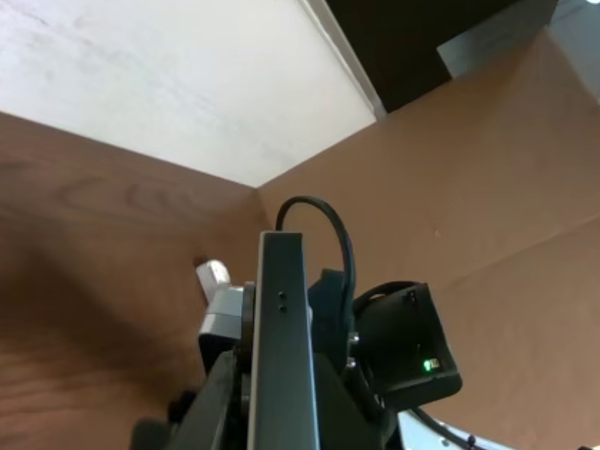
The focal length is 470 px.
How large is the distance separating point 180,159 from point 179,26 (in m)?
0.370

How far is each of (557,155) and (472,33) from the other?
1.049ft

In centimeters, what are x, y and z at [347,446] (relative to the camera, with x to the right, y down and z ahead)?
(0.6, 2.9, 6.1)

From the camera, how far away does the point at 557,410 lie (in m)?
0.942

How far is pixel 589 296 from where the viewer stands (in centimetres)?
94.6

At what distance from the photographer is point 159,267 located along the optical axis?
0.690 metres

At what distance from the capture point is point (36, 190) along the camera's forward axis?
1.747 ft

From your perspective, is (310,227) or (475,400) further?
(310,227)

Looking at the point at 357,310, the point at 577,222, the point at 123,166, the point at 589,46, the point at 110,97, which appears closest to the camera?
the point at 357,310

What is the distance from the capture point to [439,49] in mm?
1021

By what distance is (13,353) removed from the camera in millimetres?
419

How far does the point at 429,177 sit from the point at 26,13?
2.839ft

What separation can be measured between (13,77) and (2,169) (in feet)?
0.333

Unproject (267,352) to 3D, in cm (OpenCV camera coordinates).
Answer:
(-0.5, 2.1, 7.8)

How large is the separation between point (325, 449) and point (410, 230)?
1055mm

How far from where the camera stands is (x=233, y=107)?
78.0cm

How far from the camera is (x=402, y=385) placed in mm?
272

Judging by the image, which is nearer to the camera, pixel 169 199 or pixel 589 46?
pixel 169 199

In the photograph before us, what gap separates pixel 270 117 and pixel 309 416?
2.764 feet

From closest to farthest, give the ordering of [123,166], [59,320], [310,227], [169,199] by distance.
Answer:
[59,320] < [123,166] < [169,199] < [310,227]

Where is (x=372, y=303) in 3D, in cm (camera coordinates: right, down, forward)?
(4.4, 4.8, 28.7)

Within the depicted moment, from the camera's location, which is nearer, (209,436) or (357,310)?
(209,436)

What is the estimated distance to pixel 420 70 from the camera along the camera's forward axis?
1.055 m
